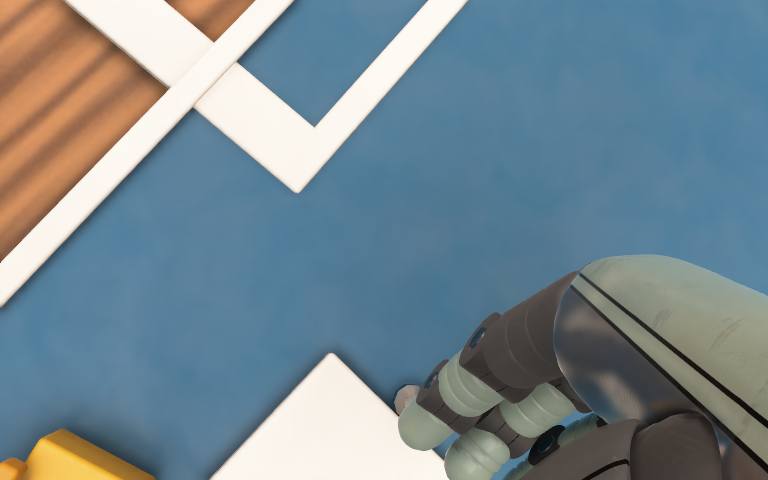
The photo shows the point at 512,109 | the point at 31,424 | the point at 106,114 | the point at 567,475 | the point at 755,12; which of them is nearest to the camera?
the point at 567,475

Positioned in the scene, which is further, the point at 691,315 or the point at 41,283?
the point at 41,283

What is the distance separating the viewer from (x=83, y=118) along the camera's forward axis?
29.7 centimetres

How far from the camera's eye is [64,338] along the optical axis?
278mm

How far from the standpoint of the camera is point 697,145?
340mm

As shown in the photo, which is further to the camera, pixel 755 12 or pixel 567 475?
pixel 755 12

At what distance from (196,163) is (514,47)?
16.7 centimetres

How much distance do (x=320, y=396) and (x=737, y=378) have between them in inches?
8.61

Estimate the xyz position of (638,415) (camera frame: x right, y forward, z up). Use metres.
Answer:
(0.040, 0.103, -0.028)

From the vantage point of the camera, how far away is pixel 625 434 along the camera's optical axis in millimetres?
91

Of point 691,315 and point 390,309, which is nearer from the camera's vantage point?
point 691,315

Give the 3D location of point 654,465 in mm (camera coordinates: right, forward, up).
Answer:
(35, 84, -29)

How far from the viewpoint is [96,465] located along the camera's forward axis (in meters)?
0.252

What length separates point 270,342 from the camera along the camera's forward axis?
0.958ft

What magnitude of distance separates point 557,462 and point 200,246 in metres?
0.227

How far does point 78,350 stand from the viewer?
27.9cm

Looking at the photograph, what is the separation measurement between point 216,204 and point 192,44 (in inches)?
2.97

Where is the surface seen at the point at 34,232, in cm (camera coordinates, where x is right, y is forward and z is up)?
(-14.9, 27.8, 0.3)

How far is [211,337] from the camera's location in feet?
0.946

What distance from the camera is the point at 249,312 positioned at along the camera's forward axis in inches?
11.51

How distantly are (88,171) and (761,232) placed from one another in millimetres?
334

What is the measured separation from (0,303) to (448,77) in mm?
225

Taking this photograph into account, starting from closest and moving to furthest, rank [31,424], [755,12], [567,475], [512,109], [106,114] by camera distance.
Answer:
[567,475] < [31,424] < [106,114] < [512,109] < [755,12]
